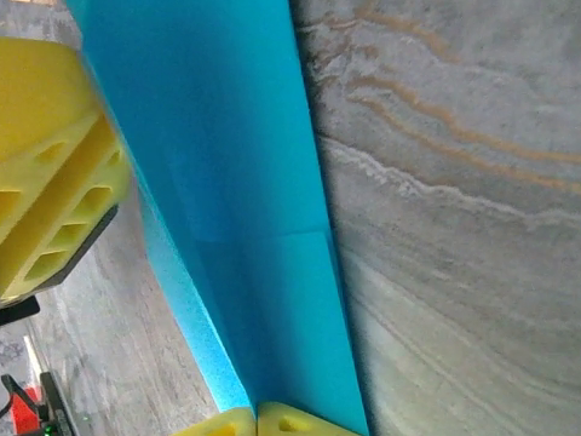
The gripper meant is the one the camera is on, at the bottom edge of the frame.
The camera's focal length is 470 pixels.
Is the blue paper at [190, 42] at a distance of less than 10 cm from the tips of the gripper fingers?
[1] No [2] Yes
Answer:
[2]
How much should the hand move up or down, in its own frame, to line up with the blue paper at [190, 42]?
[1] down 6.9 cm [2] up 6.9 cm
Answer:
[2]
